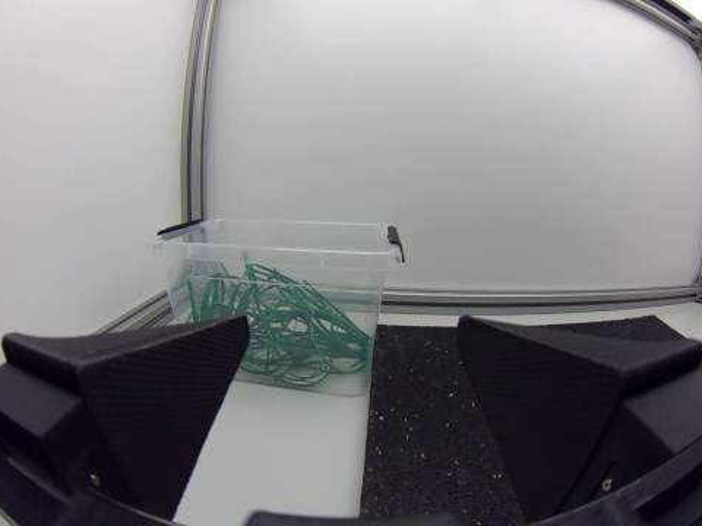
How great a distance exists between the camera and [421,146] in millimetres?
578

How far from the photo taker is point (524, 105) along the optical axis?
53.3 centimetres

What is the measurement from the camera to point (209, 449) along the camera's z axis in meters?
0.257

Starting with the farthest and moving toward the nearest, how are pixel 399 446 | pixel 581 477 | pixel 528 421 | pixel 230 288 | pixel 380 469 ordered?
1. pixel 230 288
2. pixel 399 446
3. pixel 380 469
4. pixel 528 421
5. pixel 581 477

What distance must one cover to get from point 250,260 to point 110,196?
11.47 inches

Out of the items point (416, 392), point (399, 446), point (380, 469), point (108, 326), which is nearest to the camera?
point (380, 469)

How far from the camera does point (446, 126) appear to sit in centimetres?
56.3

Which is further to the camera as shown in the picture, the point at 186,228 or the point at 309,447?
the point at 186,228

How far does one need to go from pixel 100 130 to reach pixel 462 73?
630 millimetres

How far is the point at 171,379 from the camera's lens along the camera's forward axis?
0.064 meters

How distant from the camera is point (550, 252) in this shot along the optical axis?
602mm

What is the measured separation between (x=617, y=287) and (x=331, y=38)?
2.771 ft

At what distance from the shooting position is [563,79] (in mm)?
505

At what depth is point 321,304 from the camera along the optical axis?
12.78 inches

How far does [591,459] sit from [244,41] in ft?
2.479

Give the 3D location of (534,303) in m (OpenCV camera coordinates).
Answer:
(0.366, 0.086, 0.589)

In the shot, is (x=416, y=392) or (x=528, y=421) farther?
(x=416, y=392)

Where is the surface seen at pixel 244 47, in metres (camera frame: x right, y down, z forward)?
(-0.221, -0.440, 0.553)

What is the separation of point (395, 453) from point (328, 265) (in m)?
0.184

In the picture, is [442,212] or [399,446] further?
[442,212]

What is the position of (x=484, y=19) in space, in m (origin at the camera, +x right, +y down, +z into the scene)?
(0.271, -0.481, 0.491)

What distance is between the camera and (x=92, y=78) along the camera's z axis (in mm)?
301

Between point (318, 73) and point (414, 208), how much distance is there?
1.053 feet
